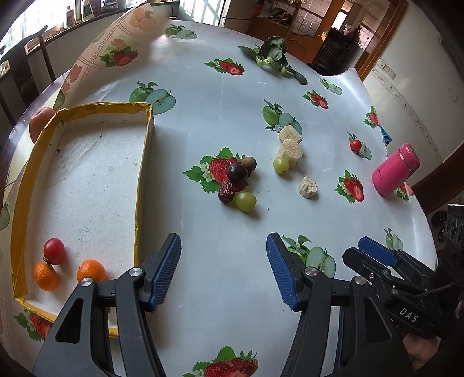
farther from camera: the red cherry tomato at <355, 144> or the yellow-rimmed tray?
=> The red cherry tomato.
